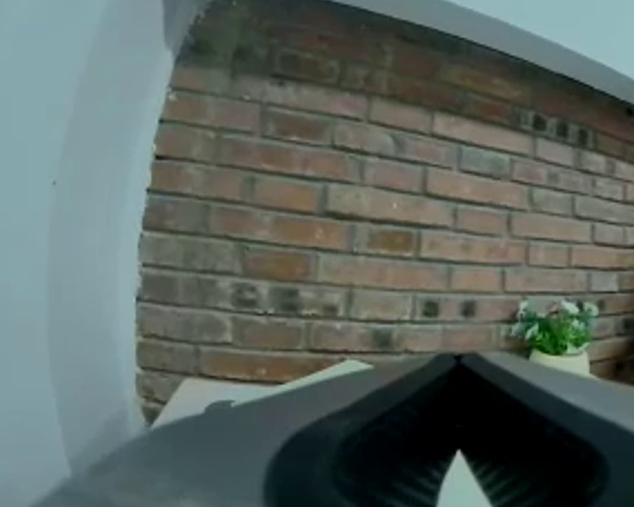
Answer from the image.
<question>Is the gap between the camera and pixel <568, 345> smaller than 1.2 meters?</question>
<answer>Yes</answer>
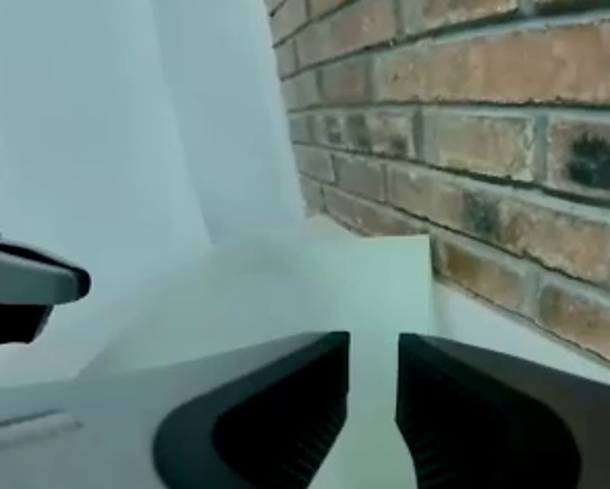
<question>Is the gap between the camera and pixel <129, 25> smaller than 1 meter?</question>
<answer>Yes</answer>
